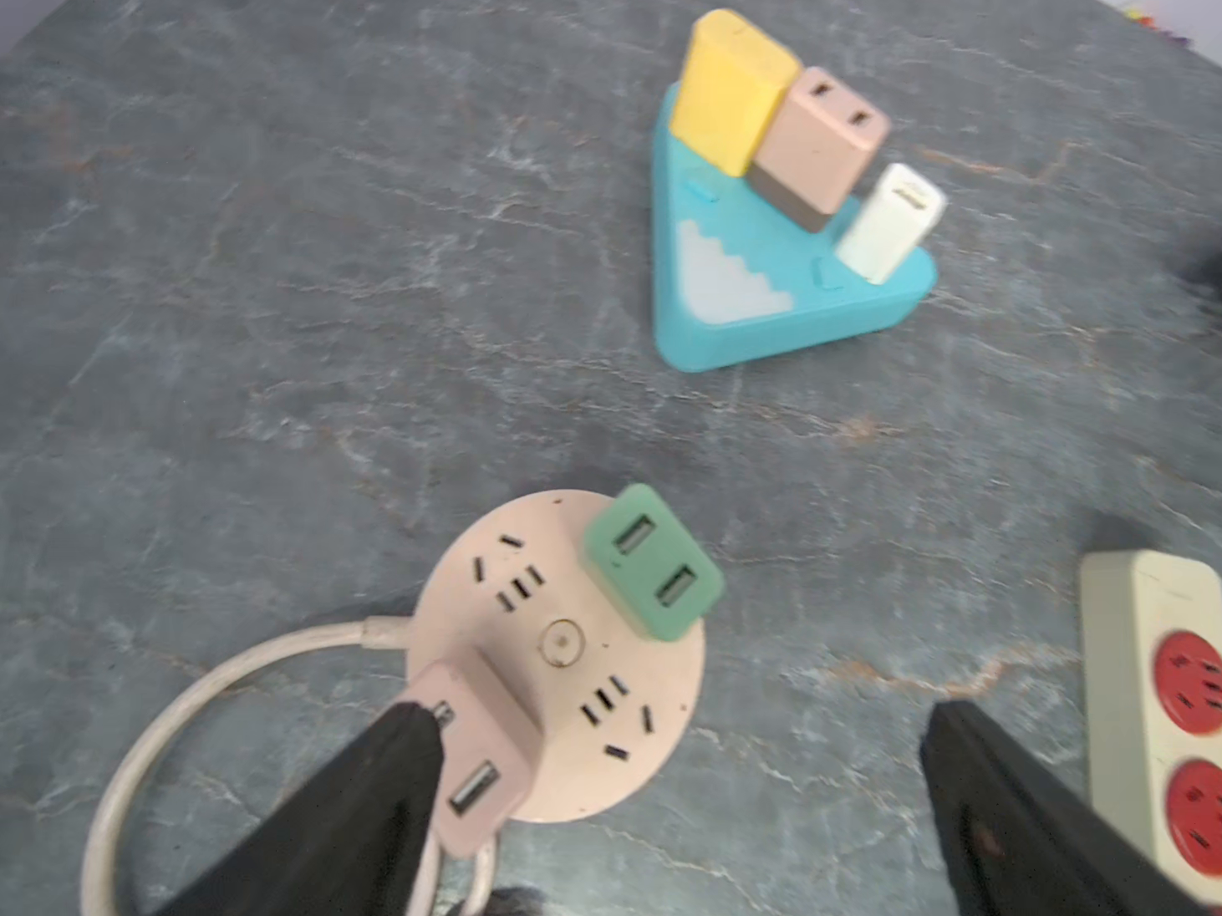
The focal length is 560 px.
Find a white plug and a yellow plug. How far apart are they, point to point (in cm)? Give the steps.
White plug: pixel (886, 223), depth ≈ 22.4 cm
Yellow plug: pixel (731, 92), depth ≈ 22.1 cm
Gap in the image plane ≈ 7.8 cm
Depth gap = 22.4 − 22.1 = 0.3 cm
Total distance = √(gap in the image plane² + depth gap²) = √(7.8² + 0.3²) = 7.8 cm
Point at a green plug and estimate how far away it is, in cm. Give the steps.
Pixel: (650, 563)
Opposite edges: (604, 510), (696, 620)
Size in the image = √((696 − 604)² + (620 − 510)²) = 143 px
True size ≈ 3.9 cm
Depth = focal length × true size / size in the image = 560 × 3.9 / 143 = 15.3 cm
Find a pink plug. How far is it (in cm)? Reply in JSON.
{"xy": [476, 751], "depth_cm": 14.3}
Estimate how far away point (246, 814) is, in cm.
19.1
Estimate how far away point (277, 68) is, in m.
0.271
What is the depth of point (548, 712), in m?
0.189
